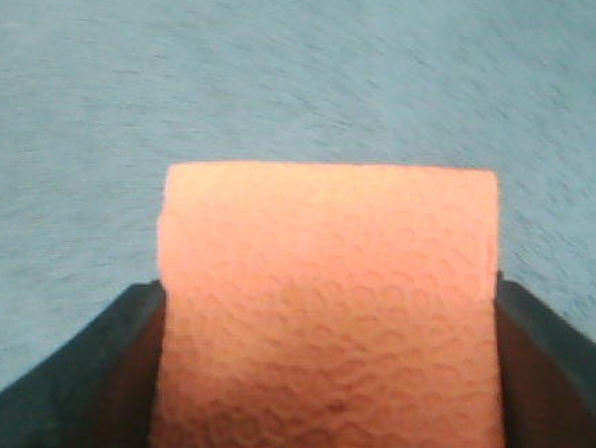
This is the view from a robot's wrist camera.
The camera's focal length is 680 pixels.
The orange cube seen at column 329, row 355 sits 4.2 inches from the camera.
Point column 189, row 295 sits 4.4 inches from the camera.
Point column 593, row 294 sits 11.9 inches from the camera.
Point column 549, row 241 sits 12.5 inches from the camera.
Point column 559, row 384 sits 3.4 inches from the camera.
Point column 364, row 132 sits 14.3 inches from the camera.
